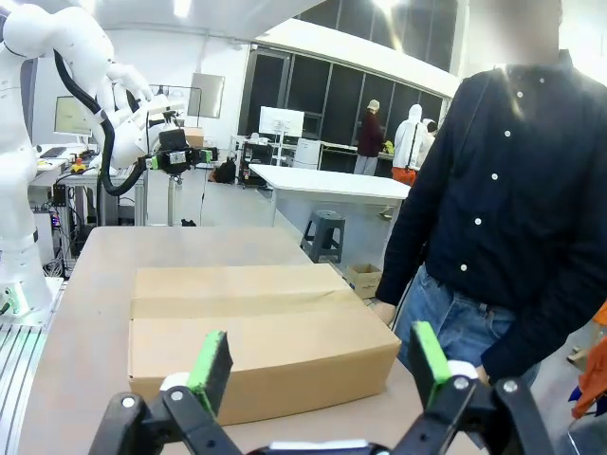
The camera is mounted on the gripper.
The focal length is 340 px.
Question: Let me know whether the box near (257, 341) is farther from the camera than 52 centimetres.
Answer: No.

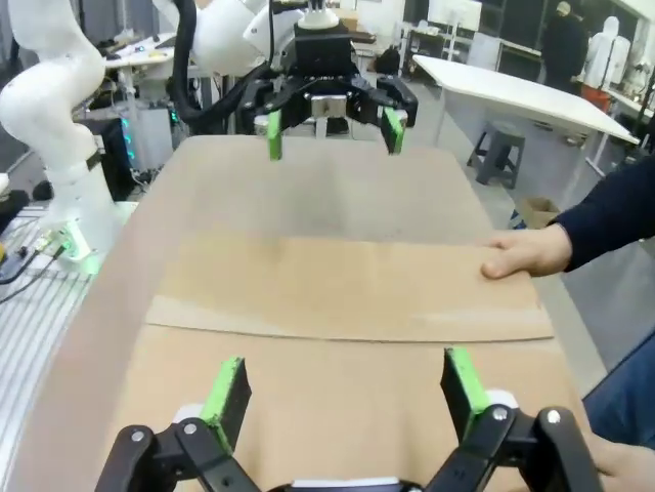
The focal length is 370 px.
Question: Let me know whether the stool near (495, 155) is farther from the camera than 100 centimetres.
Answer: Yes.

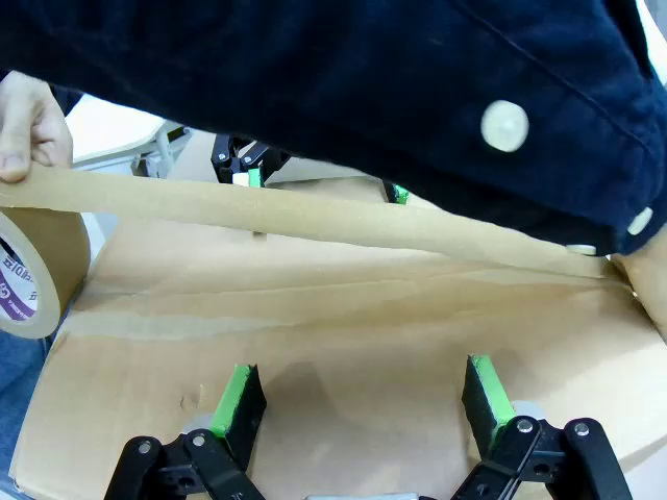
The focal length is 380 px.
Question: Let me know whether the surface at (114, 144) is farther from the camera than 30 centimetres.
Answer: Yes.

